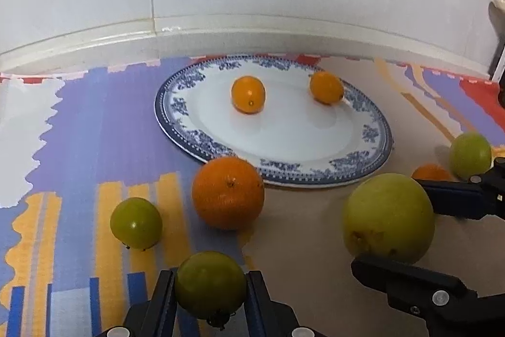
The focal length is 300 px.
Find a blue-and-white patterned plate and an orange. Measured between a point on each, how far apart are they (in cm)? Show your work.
Blue-and-white patterned plate: at (300, 142), depth ~ 22.9 cm
Orange: at (227, 188), depth ~ 15.5 cm
Offset across the image ~ 7.6 cm
Depth offset = 22.9 - 15.5 = 7.4 cm
Distance = sqrt(offset across the image**2 + depth offset**2) = sqrt(7.6**2 + 7.4**2) = 10.6 cm
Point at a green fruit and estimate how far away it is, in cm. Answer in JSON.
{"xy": [388, 217], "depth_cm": 11.3}
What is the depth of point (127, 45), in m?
0.299
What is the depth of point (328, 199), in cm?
19.4
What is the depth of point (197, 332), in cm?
13.7
